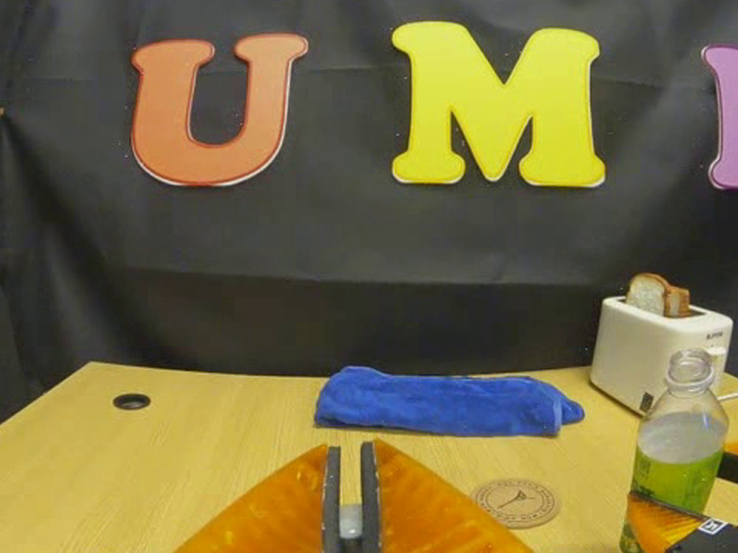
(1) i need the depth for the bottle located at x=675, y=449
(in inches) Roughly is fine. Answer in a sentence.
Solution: The distance between the camera and the bottle located at x=675, y=449 comes out to 8 inches.
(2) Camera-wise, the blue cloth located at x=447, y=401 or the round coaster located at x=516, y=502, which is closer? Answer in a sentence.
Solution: Between the blue cloth located at x=447, y=401 and the round coaster located at x=516, y=502, the one closer to the camera is the round coaster.
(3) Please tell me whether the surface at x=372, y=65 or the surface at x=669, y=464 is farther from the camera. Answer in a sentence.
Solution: Checking the surface at x=372, y=65 against the surface at x=669, y=464, the farther from the camera turns out to be the surface at x=372, y=65.
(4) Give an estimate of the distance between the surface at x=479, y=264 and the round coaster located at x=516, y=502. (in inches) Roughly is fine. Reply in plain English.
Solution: Straight-line distance, the surface at x=479, y=264 to the round coaster located at x=516, y=502: 15 inches.
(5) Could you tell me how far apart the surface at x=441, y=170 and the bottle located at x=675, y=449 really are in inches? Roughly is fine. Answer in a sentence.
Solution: The distance separating the surface at x=441, y=170 and the bottle located at x=675, y=449 is roughly 22 inches.
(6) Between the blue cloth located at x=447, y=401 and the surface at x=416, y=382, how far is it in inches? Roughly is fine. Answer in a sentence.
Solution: A string stretched from the surface at x=416, y=382 to the blue cloth located at x=447, y=401 would measure 2 inches.
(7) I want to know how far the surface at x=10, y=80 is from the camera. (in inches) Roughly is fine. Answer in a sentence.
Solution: The z-distance from the camera to the surface at x=10, y=80 is 26 inches.
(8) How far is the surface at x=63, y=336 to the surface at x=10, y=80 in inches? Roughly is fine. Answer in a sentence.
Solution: The Euclidean distance from the surface at x=63, y=336 to the surface at x=10, y=80 measures 22 inches.
